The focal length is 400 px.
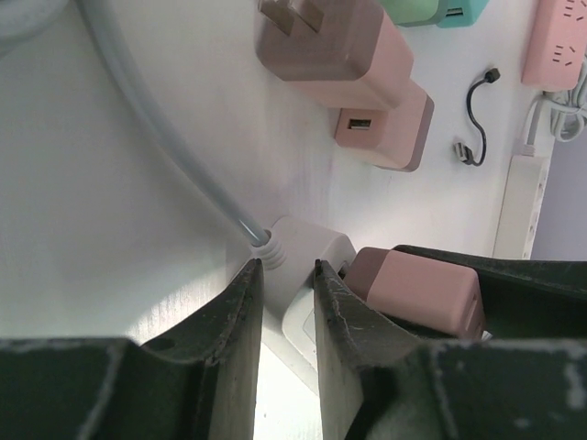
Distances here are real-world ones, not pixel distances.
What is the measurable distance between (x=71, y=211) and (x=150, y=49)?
0.171 ft

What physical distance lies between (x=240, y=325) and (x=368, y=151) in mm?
121

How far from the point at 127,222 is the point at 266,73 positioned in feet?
0.25

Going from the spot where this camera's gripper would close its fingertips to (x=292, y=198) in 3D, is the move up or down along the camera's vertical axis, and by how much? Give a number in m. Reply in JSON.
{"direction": "up", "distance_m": 0.028}

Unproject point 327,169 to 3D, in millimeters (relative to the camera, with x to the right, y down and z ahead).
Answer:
(17, -25, 191)

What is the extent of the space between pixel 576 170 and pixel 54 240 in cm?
74.7

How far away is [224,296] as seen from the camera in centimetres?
10.4

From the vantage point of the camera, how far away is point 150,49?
0.12m

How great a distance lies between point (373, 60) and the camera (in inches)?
5.15

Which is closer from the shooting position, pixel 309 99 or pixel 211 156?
pixel 211 156

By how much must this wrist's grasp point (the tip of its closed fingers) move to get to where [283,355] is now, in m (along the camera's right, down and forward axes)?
(-0.002, 0.045, 0.034)

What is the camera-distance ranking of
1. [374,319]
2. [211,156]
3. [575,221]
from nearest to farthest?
1. [374,319]
2. [211,156]
3. [575,221]

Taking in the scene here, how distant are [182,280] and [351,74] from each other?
0.303 feet

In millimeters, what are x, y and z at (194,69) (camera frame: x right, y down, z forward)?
(-32, -49, 127)

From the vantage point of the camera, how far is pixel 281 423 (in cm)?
20.7

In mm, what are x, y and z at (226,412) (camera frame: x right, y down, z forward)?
(-11, 31, 62)

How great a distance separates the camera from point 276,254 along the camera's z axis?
0.15 m

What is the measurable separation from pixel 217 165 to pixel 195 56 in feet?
0.12

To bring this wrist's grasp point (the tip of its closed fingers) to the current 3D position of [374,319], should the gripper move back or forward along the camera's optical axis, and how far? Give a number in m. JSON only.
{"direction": "back", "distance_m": 0.060}

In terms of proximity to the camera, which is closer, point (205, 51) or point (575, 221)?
point (205, 51)

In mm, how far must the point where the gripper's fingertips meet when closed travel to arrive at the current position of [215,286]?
29

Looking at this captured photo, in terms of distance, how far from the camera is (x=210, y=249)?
148mm

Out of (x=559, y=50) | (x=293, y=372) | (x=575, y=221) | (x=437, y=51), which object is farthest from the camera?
(x=575, y=221)

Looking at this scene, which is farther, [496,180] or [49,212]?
[496,180]

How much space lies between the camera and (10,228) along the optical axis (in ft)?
0.32

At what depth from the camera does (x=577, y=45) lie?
0.38 meters

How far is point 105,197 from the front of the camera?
0.11 m
